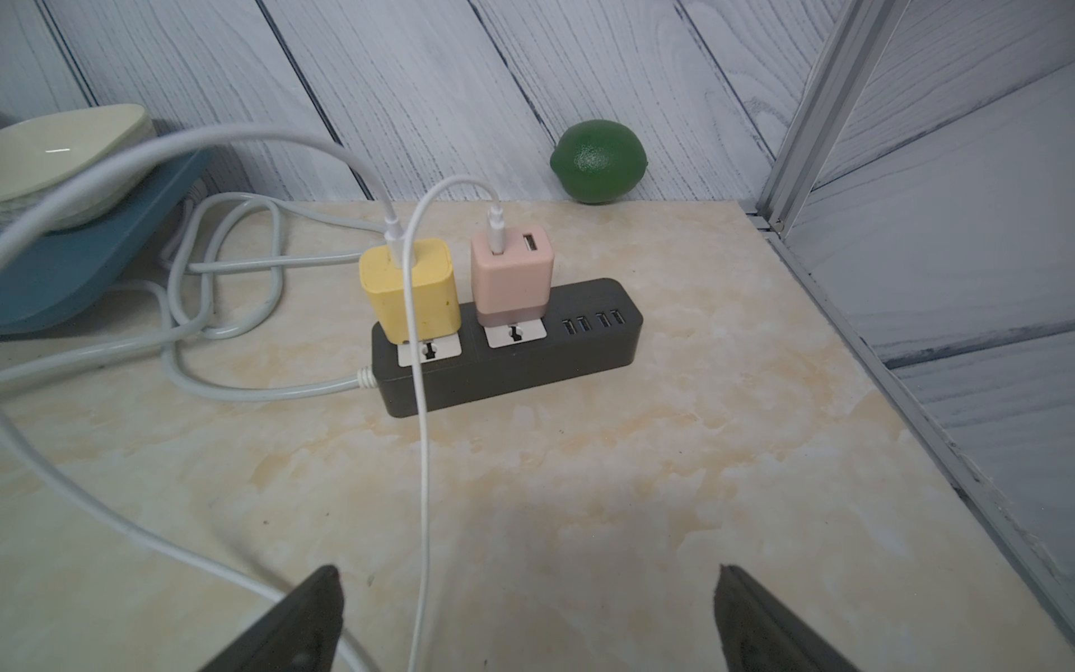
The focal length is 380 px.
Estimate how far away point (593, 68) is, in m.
0.308
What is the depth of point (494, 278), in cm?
16.9
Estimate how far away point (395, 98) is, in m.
0.327
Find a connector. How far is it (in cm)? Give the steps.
Location: (513, 276)
Edge pixels: (471, 280), (552, 270)
Apparent span = sqrt((552 - 471)^2 + (280 - 270)^2) = 82 px
Actual span: about 3.8 cm
Depth = focal length * actual span / apparent span = 380 * 3.8 / 82 = 17.6 cm
